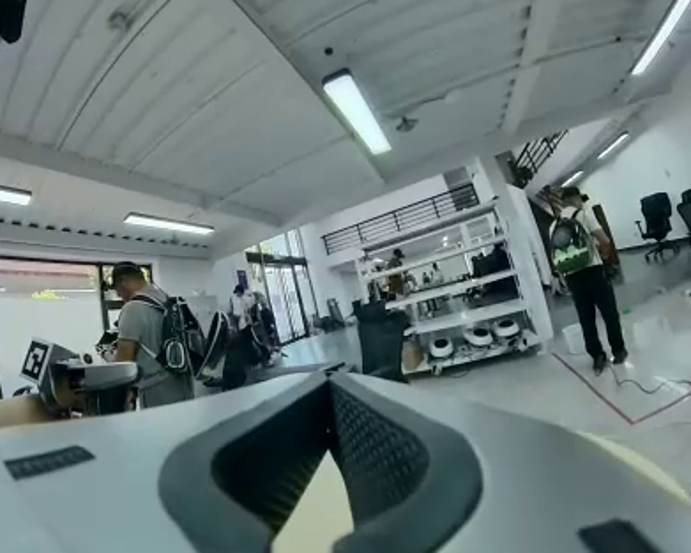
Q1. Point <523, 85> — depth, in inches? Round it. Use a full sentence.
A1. The distance between the lens and point <523, 85> is 81 in.

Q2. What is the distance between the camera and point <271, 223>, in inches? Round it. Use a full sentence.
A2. Measured from the camera, point <271, 223> is 164 in away.

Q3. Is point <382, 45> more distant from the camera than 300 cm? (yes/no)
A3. No

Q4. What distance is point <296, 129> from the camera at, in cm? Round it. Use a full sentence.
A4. The depth of point <296, 129> is 227 cm.

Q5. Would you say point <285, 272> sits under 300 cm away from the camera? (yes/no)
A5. No

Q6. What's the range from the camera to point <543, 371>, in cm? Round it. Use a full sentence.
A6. From the viewpoint of this photo, point <543, 371> is 239 cm away.

